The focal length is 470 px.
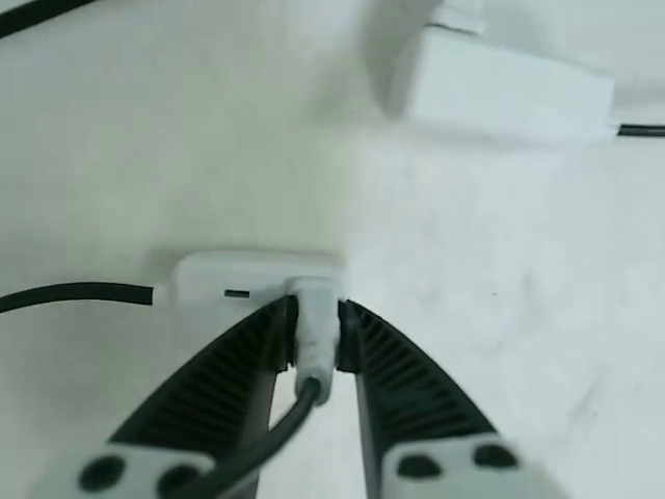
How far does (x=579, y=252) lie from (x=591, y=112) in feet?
0.14

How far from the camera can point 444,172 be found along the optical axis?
13.8 centimetres

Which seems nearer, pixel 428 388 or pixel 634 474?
pixel 428 388

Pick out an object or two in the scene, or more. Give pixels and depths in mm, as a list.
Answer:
- plug [315, 333]: 118 mm

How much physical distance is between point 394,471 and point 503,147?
0.316ft

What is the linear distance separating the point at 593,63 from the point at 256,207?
10.1 centimetres

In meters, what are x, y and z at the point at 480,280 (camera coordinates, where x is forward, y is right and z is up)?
(0.148, 0.048, -0.012)

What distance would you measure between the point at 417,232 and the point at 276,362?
0.06 m

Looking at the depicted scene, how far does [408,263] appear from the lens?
14.7 cm

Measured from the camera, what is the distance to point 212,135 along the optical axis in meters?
0.14

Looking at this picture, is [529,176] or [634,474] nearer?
[529,176]

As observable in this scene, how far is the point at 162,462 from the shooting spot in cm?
7.4

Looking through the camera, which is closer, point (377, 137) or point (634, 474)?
point (377, 137)

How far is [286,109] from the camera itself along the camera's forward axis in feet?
0.44

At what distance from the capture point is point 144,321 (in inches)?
6.09

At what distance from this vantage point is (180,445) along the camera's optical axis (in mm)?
81

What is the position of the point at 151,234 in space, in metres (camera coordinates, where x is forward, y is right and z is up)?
(0.146, -0.054, 0.003)

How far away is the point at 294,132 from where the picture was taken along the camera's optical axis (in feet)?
0.45
